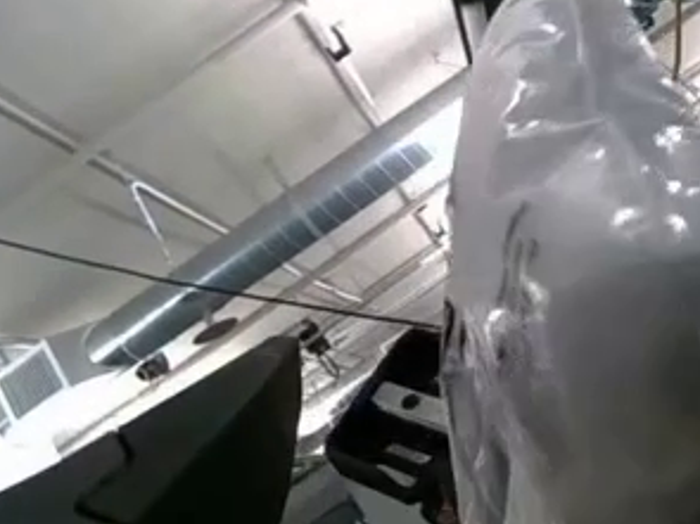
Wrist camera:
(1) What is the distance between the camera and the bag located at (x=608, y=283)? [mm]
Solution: around 71 millimetres
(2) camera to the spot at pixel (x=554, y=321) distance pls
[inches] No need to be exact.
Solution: around 3 inches
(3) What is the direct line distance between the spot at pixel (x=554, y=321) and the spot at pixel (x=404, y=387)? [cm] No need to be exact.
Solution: around 19 centimetres
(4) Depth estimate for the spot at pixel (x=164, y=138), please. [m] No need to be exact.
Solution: around 3.28 metres
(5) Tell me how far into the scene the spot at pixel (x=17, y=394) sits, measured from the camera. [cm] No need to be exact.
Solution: around 375 centimetres
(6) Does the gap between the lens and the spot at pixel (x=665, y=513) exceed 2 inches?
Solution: yes
